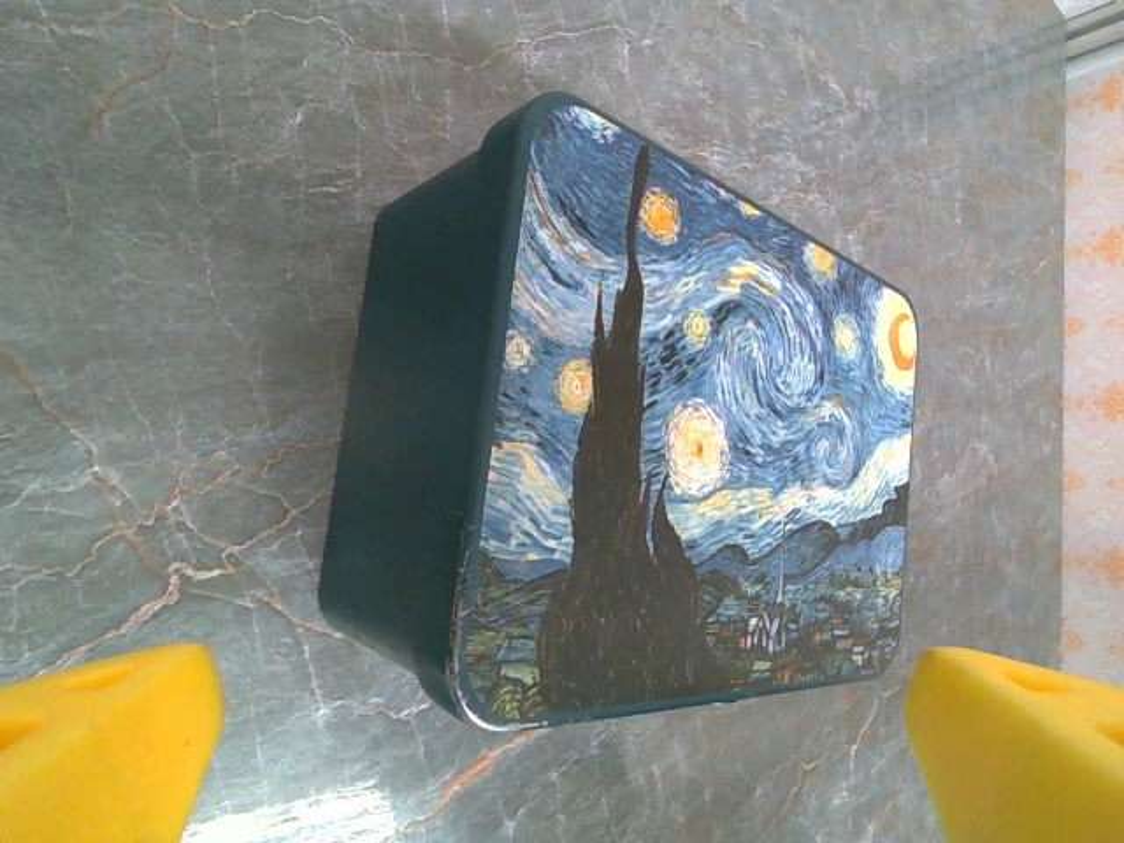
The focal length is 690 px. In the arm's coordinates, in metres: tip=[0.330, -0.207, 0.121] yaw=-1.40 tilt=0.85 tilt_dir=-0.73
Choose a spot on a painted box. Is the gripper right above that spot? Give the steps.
Painted box: pixel (622, 499)
Spot straight below the gripper: (405, 620)
Offset right in the image ≈ 0.047 m
Offset up in the image ≈ 0.019 m
Image right, in the arm's axes = (cos(yaw), sin(yaw)) = (cos(-1.40), sin(-1.40)) = (0.170, -0.985)
Image up, in the arm's axes = (-sin(yaw), cos(yaw)) = (0.985, 0.170)
Move = offset right * image right + offset up * image up = 0.047 * (0.170, -0.985) + 0.019 * (0.985, 0.170) = (0.027, -0.043) m
Target = tip + move = (0.330, -0.207) + (0.027, -0.043) = (0.357, -0.250) m
Length of the move = sqrt(0.027^2 + (-0.043)^2) = 0.051 m
Lined up (within 0.02 m)? 0.051 >= 0.02, so no
